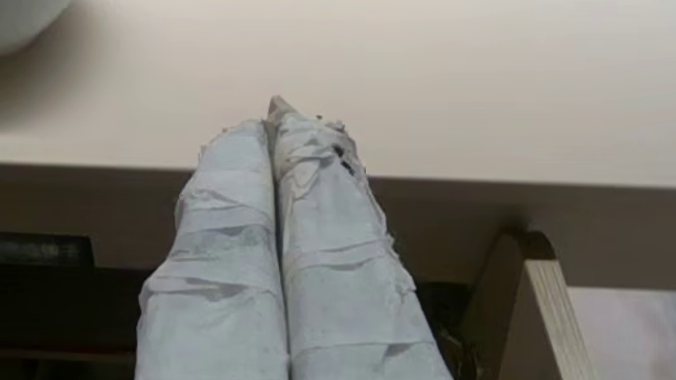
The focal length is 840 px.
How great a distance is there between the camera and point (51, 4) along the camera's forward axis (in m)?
0.372

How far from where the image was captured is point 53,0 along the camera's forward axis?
371mm

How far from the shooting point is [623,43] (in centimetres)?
44.5

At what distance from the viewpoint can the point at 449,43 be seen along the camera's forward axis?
43.4 centimetres

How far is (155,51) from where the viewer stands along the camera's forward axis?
0.412m

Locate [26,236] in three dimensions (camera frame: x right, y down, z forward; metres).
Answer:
(-0.159, 0.024, 0.409)

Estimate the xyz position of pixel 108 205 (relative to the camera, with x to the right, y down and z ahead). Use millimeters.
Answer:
(-110, 8, 388)

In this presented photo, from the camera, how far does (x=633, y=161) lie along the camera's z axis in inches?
15.66

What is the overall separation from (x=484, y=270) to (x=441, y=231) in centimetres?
4.2

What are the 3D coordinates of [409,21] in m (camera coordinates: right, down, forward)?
(0.035, -0.087, 0.441)

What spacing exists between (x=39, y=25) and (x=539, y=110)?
0.239 m

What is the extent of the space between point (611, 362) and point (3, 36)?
0.640 metres

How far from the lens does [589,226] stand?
0.413 metres

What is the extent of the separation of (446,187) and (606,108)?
3.60 inches

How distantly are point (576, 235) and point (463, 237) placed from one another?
0.170 ft

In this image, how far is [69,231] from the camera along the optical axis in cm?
40.8

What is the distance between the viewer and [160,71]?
40.3cm

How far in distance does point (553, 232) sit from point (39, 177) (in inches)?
9.56
